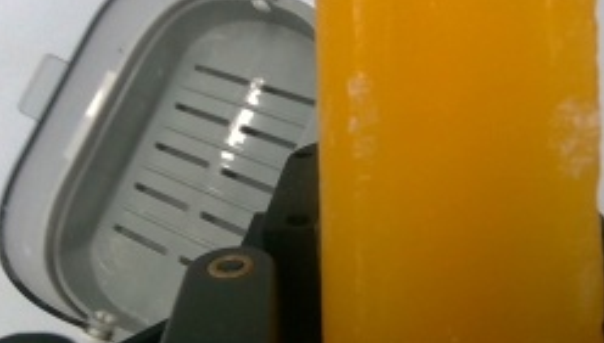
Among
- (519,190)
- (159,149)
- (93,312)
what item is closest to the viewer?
(519,190)

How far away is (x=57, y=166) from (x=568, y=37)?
167 millimetres

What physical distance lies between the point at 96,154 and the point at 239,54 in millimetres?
61

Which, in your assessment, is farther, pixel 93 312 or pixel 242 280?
pixel 93 312

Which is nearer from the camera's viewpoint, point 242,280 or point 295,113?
point 242,280

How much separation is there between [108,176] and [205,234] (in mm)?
45

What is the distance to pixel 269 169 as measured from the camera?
180mm

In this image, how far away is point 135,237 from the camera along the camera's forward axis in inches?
7.75

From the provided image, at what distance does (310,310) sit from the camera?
0.281ft

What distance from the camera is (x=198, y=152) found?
19.5 centimetres

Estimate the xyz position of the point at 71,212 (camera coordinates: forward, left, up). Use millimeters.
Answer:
(196, 79, -15)

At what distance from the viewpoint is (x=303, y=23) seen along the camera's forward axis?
19.0cm

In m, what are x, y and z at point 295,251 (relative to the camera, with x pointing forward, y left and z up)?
(0.086, 0.001, -0.013)

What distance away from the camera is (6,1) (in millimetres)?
264

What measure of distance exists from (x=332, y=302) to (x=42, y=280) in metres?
0.14

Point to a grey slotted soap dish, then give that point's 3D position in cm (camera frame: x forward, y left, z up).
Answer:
(157, 186), at (19.8, 5.1, -0.6)

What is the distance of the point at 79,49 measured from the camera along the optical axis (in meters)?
0.18

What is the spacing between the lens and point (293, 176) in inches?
4.25
